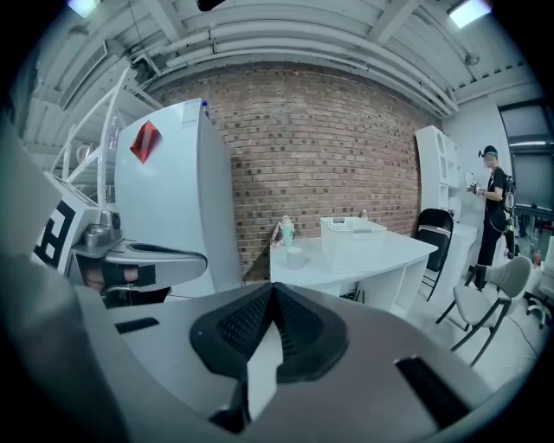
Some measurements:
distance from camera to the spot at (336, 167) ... 1026 millimetres.
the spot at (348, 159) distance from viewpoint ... 1017 millimetres.
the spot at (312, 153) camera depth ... 999 millimetres.
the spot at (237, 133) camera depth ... 940 millimetres.
